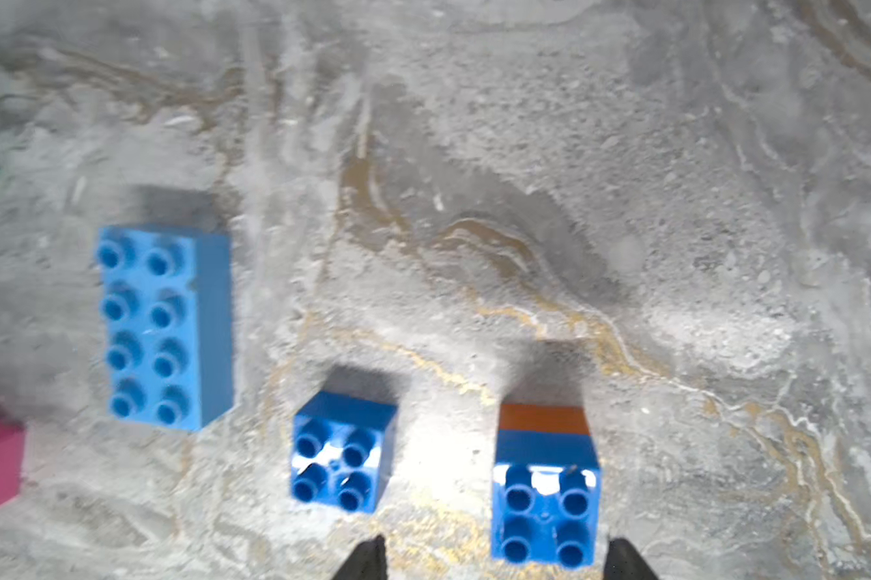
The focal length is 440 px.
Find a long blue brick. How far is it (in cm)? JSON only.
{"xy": [163, 329], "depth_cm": 14.1}
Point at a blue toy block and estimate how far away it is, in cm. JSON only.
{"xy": [544, 510], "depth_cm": 12.9}
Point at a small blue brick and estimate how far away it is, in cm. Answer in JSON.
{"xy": [342, 454], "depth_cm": 14.7}
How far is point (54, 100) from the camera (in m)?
0.150
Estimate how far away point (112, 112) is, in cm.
15.0
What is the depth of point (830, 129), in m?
0.139
